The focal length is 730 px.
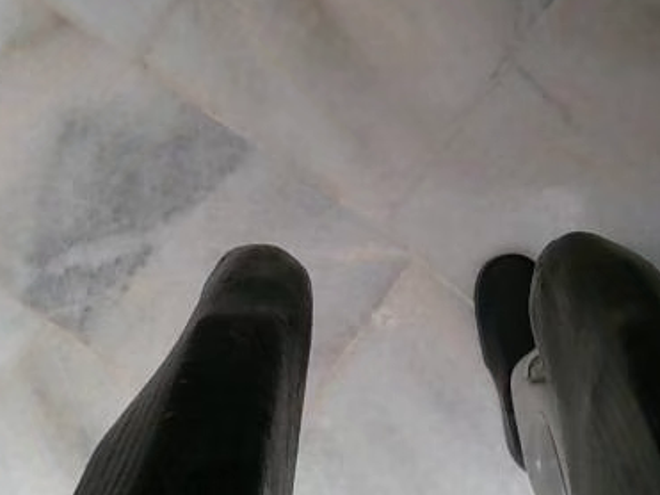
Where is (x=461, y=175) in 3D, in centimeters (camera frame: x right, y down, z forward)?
(11.6, -6.3, 63.3)

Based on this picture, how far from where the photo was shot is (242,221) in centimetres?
66.4

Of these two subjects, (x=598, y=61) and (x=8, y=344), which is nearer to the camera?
(x=598, y=61)

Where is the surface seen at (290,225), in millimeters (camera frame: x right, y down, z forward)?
(-35, -20, 657)

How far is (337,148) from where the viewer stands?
64.9 centimetres

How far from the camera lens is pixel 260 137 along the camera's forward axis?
65.9 centimetres

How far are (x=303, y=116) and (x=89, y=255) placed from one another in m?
0.238

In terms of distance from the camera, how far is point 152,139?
26.57 inches

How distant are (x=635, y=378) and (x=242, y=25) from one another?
63.7 cm

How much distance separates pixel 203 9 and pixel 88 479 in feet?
2.130

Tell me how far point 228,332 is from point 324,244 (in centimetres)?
57.9

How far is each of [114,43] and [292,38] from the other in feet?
0.545

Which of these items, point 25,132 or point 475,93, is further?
point 25,132

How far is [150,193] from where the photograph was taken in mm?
677

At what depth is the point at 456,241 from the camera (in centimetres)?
63.5

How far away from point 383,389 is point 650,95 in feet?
1.138

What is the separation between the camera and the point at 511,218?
627 millimetres

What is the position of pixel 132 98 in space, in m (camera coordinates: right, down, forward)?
(-0.181, -0.137, 0.676)

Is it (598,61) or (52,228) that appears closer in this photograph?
(598,61)

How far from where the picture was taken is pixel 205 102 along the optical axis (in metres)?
0.666

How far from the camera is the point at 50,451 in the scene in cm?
70.2
